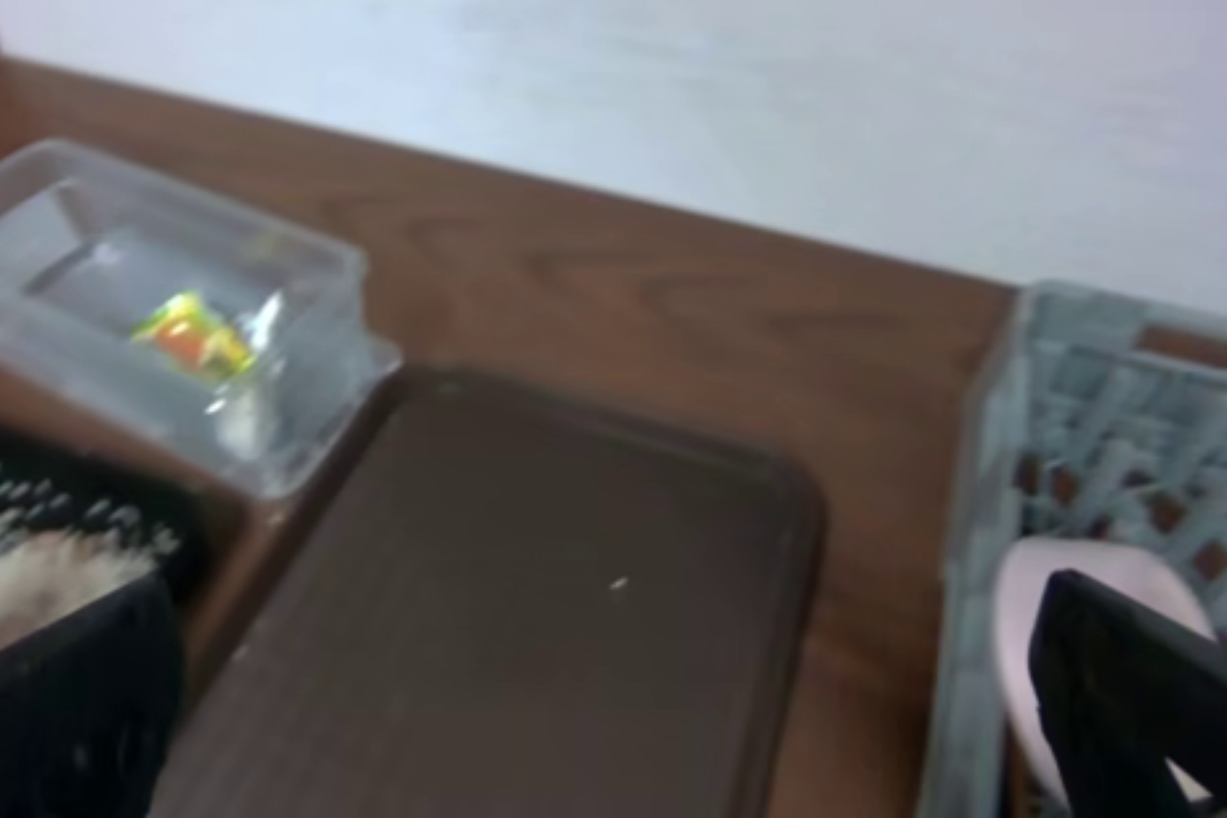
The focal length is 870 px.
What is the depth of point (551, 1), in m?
0.64
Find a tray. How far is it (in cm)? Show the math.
Location: (519, 649)
Opposite edges: (279, 587), (782, 698)
Size in pixels = √((782 − 279)² + (698 − 587)²) = 515 px
Real size ≈ 28.5 cm
Depth = focal length × real size / size in pixels = 870 × 28.5 / 515 = 48.1 cm
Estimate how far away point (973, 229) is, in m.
0.63
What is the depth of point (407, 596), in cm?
48.8
